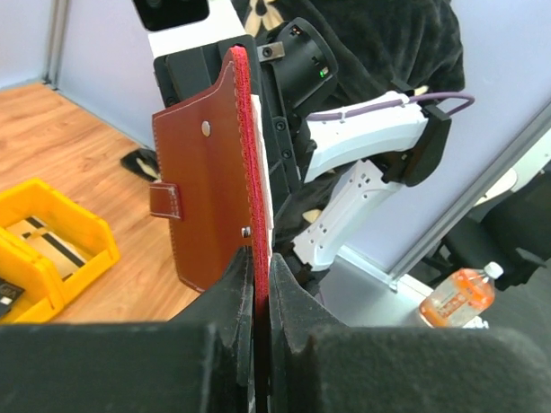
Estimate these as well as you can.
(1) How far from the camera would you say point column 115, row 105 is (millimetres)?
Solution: 982mm
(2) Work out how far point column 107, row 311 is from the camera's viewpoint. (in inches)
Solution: 22.7in
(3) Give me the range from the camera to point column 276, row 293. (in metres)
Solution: 0.098m
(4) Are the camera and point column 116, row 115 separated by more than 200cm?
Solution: No
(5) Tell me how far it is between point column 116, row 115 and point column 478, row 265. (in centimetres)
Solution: 205.2cm
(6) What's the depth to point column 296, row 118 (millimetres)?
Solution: 336mm
